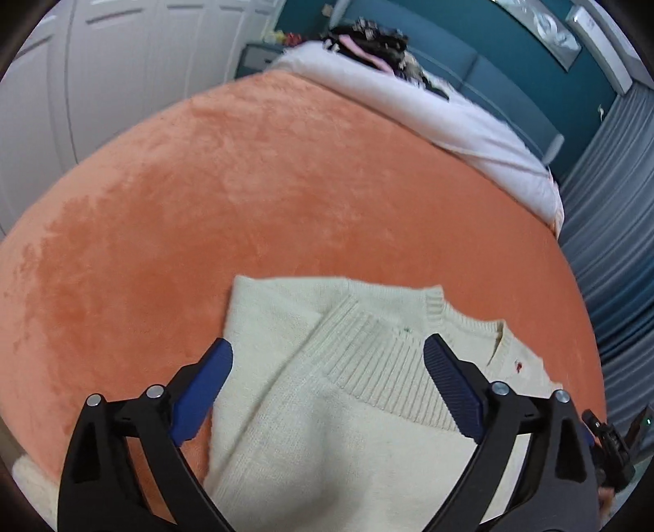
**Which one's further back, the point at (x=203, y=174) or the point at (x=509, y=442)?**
point at (x=203, y=174)

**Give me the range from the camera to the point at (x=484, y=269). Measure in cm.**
41.0

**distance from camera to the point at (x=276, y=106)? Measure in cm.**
47.2

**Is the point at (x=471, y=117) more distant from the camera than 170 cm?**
no

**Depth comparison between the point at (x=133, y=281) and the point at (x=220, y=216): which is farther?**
point at (x=220, y=216)

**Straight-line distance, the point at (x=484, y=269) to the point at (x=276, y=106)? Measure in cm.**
55.2

